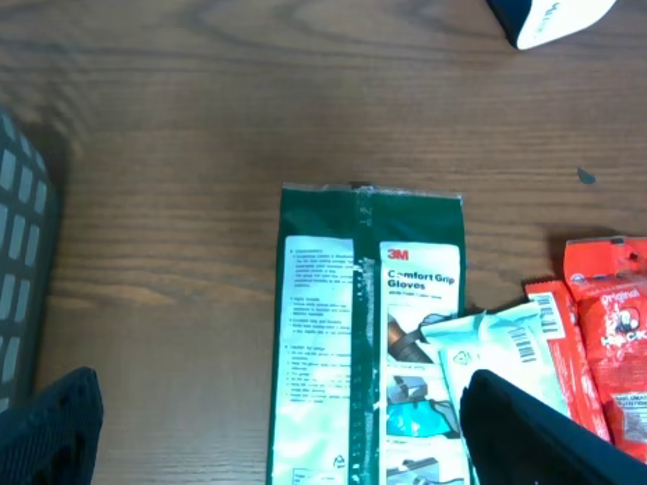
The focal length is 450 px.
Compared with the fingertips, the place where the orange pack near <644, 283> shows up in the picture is higher.
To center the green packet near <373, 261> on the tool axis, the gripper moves 2.7 inches to the right and 3.6 inches down.
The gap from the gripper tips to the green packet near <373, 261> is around 9.7 inches.
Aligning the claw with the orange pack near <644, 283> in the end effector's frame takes 9.8 inches to the right and 3.6 inches down.
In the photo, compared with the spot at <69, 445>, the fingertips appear higher.
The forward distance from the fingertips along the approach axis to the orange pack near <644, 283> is 7.4 inches.
